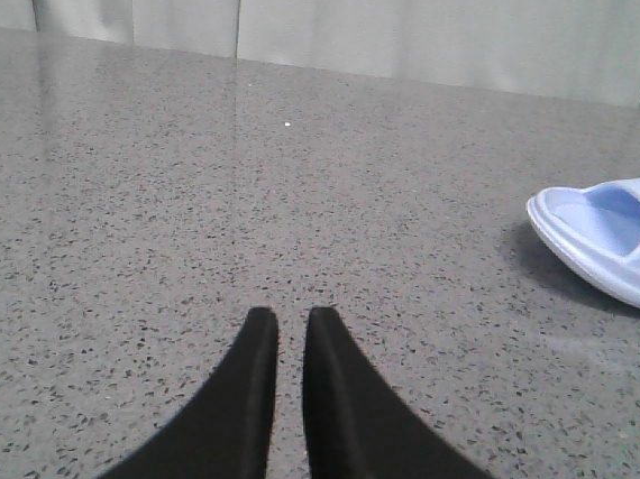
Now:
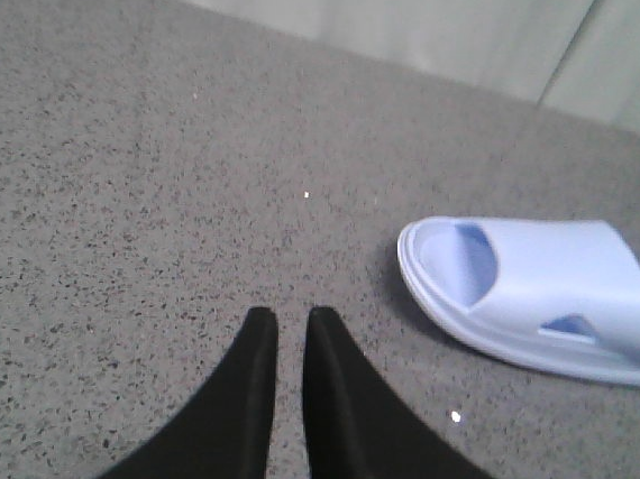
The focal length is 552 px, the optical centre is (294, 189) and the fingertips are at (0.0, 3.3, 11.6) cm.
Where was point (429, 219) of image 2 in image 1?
[555, 187]
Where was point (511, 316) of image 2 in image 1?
out of view
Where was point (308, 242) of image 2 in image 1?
[425, 228]
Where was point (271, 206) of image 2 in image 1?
[379, 201]
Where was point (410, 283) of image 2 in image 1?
[551, 240]
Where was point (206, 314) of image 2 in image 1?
[333, 287]
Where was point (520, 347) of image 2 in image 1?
out of view
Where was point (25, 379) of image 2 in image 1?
[162, 342]
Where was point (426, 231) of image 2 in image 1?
[555, 198]
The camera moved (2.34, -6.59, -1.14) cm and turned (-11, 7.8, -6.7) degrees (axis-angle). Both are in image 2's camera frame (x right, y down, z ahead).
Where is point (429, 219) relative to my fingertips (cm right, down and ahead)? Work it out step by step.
Same point in image 1: (555, 187)
Lens distortion: small
Without the rotation = (555, 187) rotated by (11, -7.8, 6.7) degrees = (476, 108)
Parallax in y = 108 - 219 = -111 px
Pixels from centre = 108 - 189 = -81 px
Depth = (focal length × move down - pixels from centre × move ahead) / parallax = (552 × (-6.59) - (-81) × (-1.14)) / (-111) = (-3637.68 - 92.34) / (-111) = -3730.02 / (-111) = 33.6 cm
Right of the camera = (x - centre x) × depth / focal length = (429 - 294) × 33.6 / 552 = 8.2 cm
Down from the camera = (y - centre y) × depth / focal length = (219 - 189) × 33.6 / 552 = 1.8 cm
Offset = (right, down, depth) - fingertips = (8.2, 1.8, 33.6) - (0.0, 3.3, 11.6) = (8.2, -1.5, 22.0) cm
Between the fingers? no
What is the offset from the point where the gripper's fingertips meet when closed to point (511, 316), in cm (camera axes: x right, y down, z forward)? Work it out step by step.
Same point in image 1: out of view, so can't triangulate
Estimated depth ≈ 28.3 cm
Right of the camera = (x - centre x) × depth / focal length = (511 - 294) × 28.3 / 552 = 11.1 cm
Down from the camera = (y - centre y) × depth / focal length = (316 - 189) × 28.3 / 552 = 6.5 cm
Offset = (right, down, depth) - fingertips = (11.1, 6.5, 28.3) - (0.0, 3.3, 11.6) = (11.1, 3.2, 16.7) cm
Between the fingers? no
